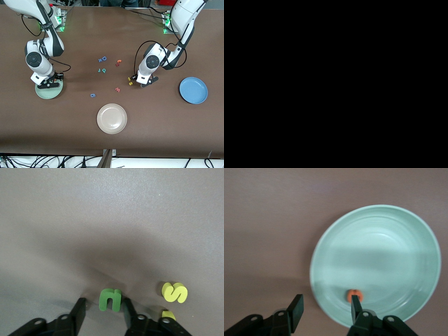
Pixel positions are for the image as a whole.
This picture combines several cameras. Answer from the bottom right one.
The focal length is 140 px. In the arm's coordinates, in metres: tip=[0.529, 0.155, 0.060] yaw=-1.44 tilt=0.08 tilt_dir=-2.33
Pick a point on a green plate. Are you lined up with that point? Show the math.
Green plate: pixel (381, 252)
Going straight down, the gripper lands at: (328, 283)
Gap right in the picture ≈ 0.087 m
Gap up in the picture ≈ 0.049 m
Picture right, in the arm's axes = (cos(yaw), sin(yaw)) = (cos(-1.44), sin(-1.44)) = (0.130, -0.991)
Picture up, in the arm's axes = (-sin(yaw), cos(yaw)) = (0.991, 0.130)
Move = gap right * picture right + gap up * picture up = 0.087 * (0.130, -0.991) + 0.049 * (0.991, 0.130) = (0.060, -0.080) m
Target = tip + move = (0.529, 0.155) + (0.060, -0.080) = (0.589, 0.075) m
Distance to move = sqrt(0.060^2 + (-0.080)^2) = 0.100 m
Lined up (within 0.02 m)? 0.100 >= 0.02, so no
